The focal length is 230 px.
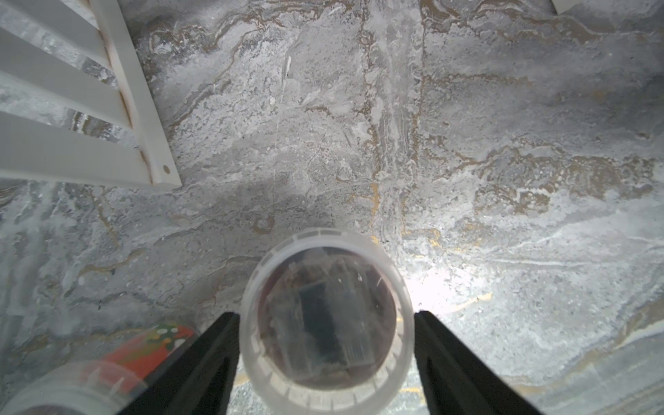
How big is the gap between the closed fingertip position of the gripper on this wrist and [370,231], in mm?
69

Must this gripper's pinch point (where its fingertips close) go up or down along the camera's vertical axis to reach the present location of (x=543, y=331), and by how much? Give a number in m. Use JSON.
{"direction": "down", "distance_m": 0.032}

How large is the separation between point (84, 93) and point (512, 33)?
25.1 cm

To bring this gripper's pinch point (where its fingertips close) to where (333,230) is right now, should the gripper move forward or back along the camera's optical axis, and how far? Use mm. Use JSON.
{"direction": "forward", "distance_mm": 57}

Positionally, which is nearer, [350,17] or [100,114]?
[100,114]

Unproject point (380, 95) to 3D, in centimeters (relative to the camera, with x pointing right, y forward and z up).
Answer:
(3.6, 15.4, 6.2)

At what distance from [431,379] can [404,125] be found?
0.127m

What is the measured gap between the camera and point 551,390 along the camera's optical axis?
148 millimetres

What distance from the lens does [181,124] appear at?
0.155 m

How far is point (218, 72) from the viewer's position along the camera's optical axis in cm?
15.6

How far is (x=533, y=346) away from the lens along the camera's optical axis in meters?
0.149

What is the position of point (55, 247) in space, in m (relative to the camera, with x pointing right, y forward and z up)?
(-0.180, 0.153, -0.033)

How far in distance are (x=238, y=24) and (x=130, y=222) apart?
143mm

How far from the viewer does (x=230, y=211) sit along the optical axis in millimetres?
153

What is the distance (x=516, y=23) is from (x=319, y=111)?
143 mm

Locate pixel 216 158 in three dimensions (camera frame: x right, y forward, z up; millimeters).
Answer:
(-73, 154, 23)

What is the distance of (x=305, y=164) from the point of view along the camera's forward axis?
6.05 inches

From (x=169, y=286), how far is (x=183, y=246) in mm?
26

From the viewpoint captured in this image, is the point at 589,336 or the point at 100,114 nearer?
the point at 100,114

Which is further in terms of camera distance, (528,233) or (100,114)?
(528,233)

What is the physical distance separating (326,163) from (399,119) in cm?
5.5

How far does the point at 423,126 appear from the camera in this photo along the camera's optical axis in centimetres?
15.3

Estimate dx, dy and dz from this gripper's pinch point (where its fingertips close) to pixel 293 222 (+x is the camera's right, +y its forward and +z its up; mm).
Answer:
(-22, 57, 33)

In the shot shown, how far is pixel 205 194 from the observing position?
0.504ft

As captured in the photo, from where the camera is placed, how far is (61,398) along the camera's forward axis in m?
0.086
